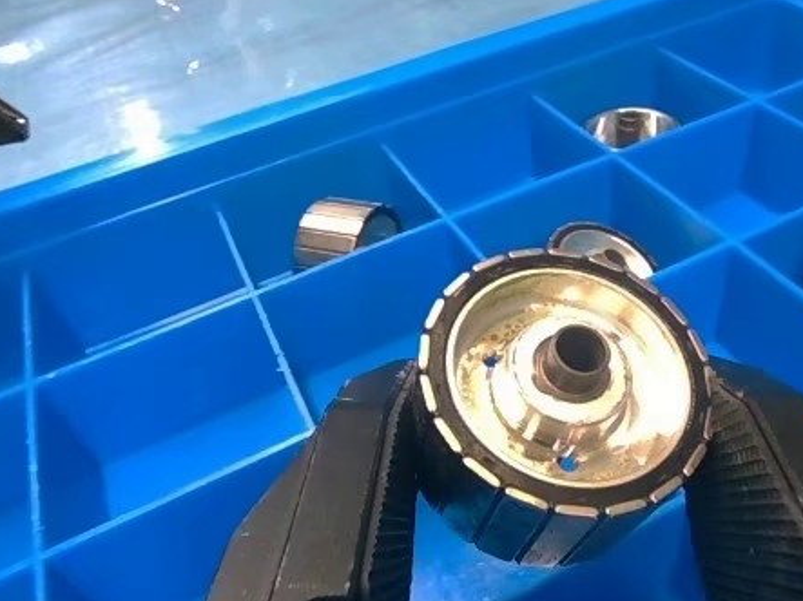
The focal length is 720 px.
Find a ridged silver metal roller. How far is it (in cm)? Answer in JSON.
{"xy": [568, 381], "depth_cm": 7.9}
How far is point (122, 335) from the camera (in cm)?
20.8
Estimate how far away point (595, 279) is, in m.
0.09
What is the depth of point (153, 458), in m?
0.18
